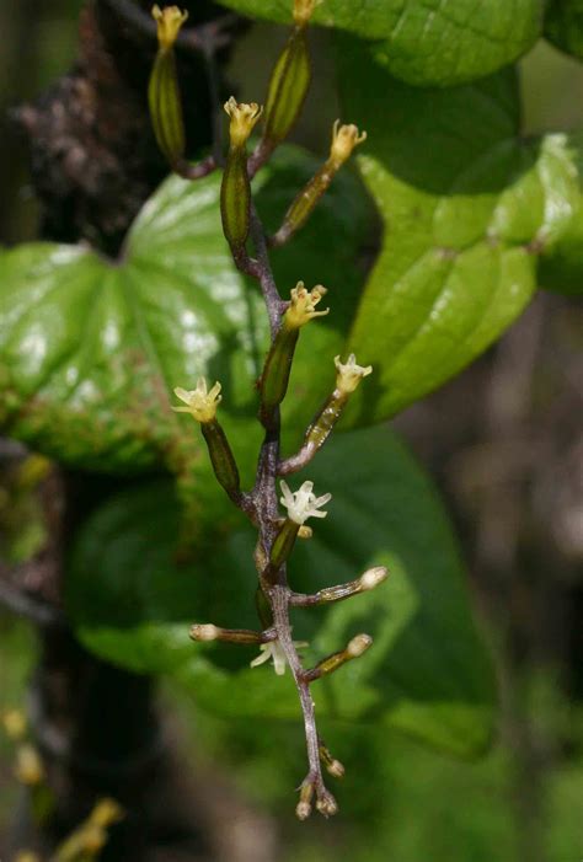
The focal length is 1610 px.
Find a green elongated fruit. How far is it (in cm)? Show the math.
Location: (288, 87)
Edge pixels: (272, 146), (303, 26)
Apparent size = √((303 - 272)² + (146 - 26)²) = 124 px
Real size ≈ 1.5 cm
Depth = focal length × real size / apparent size = 1610 × 1.5 / 124 = 19.5 cm
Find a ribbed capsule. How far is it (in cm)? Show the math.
Location: (167, 86)
Edge pixels: (166, 7), (170, 164)
Apparent size = √((170 - 166)² + (164 - 7)²) = 157 px
Real size ≈ 2.0 cm
Depth = focal length × real size / apparent size = 1610 × 2.0 / 157 = 20.5 cm
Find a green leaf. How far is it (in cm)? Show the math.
Location: (347, 542)
Edge pixels: (70, 572), (472, 624)
Apparent size = √((472 - 70)² + (624 - 572)²) = 405 px
Real size ≈ 6.4 cm
Depth = focal length × real size / apparent size = 1610 × 6.4 / 405 = 25.4 cm
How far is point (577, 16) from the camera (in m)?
0.207
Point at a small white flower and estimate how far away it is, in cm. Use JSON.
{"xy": [274, 656], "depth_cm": 18.3}
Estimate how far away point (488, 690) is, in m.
0.266
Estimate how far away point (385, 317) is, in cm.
21.8
